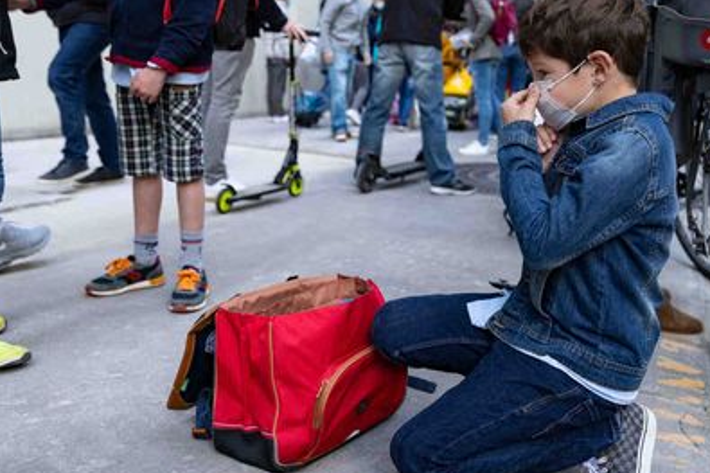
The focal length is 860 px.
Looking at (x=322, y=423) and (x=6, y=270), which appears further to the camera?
(x=6, y=270)

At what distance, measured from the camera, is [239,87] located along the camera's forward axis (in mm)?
5410

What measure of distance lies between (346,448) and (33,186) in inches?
167

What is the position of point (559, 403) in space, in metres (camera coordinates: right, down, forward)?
(0.46, 0.38, 1.96)

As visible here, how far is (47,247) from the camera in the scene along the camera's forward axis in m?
4.38

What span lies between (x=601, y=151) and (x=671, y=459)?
36.2 inches

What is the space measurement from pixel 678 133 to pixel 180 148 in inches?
74.8

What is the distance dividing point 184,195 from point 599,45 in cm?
200

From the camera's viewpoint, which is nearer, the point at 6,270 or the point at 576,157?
the point at 576,157

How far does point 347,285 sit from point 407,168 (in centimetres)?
399

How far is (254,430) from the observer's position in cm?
216

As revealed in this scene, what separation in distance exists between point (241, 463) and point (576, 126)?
118 centimetres

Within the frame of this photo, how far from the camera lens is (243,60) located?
5.40 meters

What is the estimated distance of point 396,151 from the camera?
8.53 meters

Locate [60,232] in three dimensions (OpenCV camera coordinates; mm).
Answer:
(-1594, -21, 4659)

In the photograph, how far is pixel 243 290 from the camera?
12.1 feet

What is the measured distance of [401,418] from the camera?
2.52 meters

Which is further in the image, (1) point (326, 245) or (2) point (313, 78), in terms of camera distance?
(2) point (313, 78)

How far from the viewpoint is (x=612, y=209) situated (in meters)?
1.87

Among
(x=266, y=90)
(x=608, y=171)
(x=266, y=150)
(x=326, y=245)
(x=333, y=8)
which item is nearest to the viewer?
(x=608, y=171)

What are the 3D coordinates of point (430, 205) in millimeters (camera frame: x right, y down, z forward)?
(497, -202, 5670)

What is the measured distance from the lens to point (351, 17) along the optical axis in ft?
33.9

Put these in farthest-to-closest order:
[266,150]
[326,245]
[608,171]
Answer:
[266,150] → [326,245] → [608,171]
